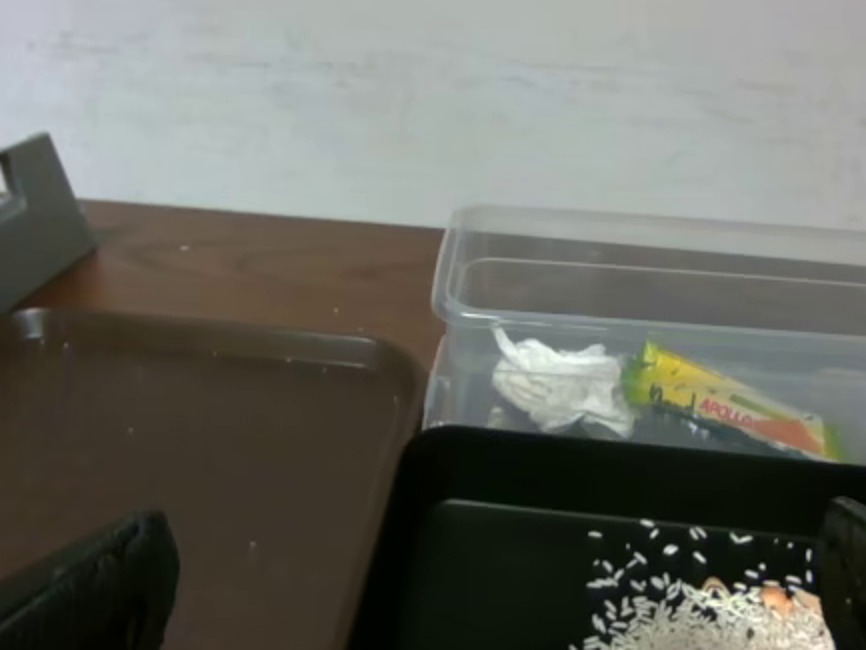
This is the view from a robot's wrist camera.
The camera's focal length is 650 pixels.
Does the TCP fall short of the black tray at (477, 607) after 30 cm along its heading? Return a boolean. false
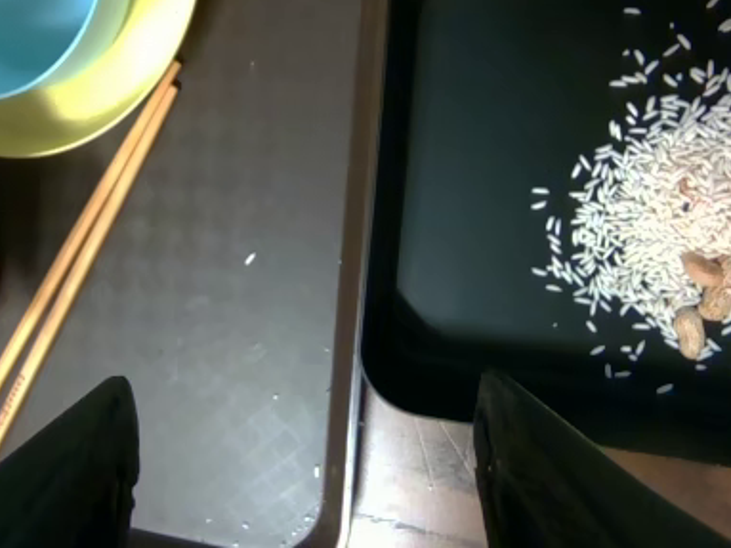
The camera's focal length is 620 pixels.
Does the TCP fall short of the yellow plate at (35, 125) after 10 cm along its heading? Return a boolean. true
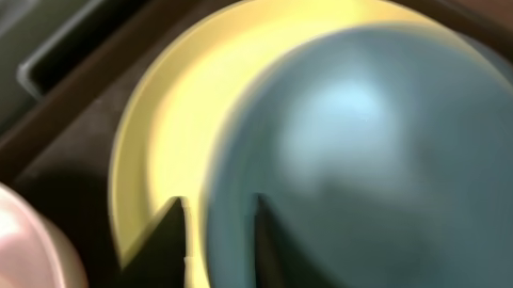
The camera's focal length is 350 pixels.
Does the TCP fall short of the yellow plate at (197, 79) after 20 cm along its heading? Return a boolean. false
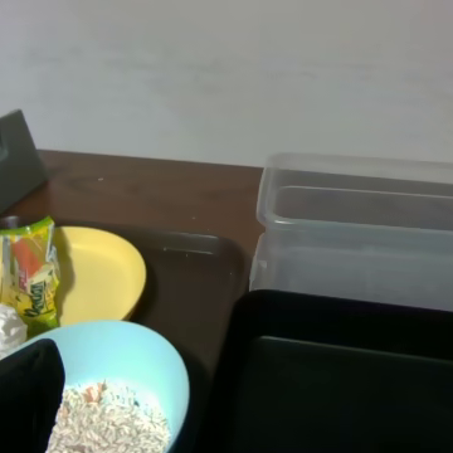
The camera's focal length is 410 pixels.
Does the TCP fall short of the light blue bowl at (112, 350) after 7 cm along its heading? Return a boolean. true
